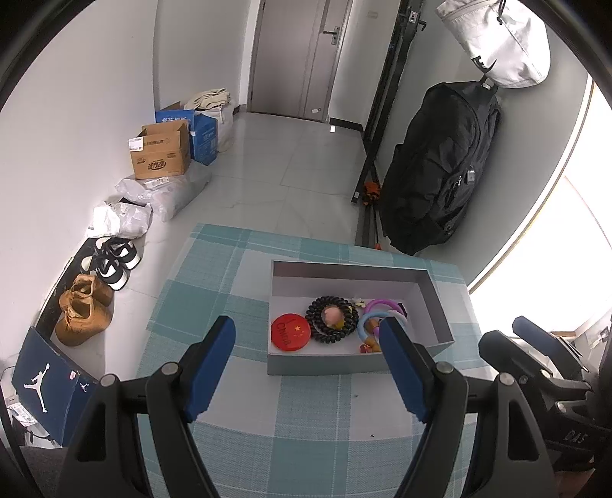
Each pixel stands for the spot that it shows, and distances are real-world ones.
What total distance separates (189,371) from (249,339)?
16.9 cm

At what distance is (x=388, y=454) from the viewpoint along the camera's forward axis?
0.163 meters

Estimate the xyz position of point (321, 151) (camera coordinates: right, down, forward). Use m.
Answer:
(0.117, -0.801, 1.585)

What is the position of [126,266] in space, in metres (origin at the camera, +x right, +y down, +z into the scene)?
(-0.642, 0.018, 0.666)

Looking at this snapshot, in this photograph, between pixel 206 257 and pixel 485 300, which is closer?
pixel 206 257

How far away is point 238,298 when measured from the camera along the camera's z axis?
0.853 ft

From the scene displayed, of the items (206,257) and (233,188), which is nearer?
(206,257)

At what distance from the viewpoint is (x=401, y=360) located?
83 millimetres

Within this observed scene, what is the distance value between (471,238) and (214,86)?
1.952m

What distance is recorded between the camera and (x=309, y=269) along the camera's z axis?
23.8cm

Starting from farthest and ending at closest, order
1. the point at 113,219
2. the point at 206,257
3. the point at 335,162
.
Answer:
the point at 335,162 → the point at 113,219 → the point at 206,257

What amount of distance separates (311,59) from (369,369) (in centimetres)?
245.5

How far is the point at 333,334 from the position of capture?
239 mm

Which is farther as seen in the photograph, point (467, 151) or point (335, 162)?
point (335, 162)

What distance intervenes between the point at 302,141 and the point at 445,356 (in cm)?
178.5

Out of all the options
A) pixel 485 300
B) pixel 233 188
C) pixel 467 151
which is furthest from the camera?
pixel 233 188

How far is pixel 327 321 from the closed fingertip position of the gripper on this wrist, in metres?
0.116

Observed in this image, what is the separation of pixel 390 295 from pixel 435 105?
439 mm

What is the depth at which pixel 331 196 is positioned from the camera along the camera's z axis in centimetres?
119.0

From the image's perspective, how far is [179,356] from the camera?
199 mm

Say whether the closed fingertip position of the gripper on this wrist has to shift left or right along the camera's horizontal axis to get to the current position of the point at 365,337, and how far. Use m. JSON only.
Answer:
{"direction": "right", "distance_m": 0.062}

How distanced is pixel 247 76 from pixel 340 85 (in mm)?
921

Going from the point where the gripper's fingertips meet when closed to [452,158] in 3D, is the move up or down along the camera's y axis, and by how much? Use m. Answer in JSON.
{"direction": "up", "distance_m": 0.237}

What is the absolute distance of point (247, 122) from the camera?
184.5cm

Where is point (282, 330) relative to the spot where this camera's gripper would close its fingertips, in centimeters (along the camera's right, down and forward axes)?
(-2.3, 3.6, 10.4)

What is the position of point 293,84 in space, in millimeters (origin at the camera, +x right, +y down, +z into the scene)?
(-116, -1739, 1833)

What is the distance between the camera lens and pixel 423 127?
0.426 meters
